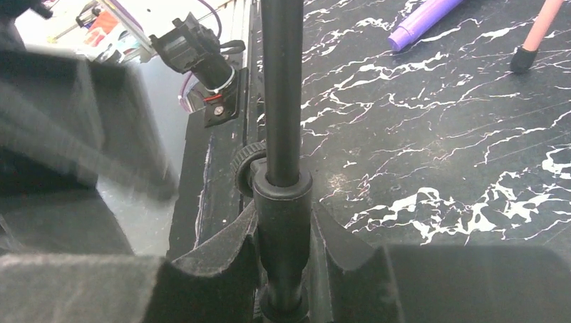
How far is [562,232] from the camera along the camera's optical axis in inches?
9.88

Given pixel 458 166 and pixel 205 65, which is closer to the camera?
pixel 458 166

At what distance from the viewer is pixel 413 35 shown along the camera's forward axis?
1.359ft

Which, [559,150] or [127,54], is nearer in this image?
[559,150]

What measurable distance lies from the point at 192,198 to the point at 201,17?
0.51 meters

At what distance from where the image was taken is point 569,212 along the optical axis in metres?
0.26

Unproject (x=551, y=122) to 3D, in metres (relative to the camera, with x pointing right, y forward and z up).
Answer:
(0.261, 0.297, 0.039)

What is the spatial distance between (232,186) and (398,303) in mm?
432

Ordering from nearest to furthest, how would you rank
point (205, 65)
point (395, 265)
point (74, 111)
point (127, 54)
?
point (395, 265), point (74, 111), point (205, 65), point (127, 54)

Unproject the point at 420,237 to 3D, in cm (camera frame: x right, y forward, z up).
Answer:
(13.2, 30.0, -7.5)

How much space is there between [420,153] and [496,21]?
0.689 ft

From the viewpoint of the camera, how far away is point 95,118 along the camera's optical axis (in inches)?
5.25

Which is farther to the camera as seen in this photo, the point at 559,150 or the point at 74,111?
the point at 559,150

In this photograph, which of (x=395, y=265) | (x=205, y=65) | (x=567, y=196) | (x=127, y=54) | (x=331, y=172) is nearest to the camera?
(x=395, y=265)

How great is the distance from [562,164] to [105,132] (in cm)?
35.9

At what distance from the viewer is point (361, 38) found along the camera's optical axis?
1.598ft

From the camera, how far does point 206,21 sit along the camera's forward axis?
75.7 cm

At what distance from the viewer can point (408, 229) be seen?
0.31 metres

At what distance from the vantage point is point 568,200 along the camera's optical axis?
0.851 ft

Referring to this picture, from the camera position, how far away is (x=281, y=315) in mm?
139

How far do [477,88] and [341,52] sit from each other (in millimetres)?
214

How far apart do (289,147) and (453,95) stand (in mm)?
344

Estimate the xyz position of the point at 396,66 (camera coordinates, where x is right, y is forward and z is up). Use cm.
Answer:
(15.3, 42.3, 13.1)
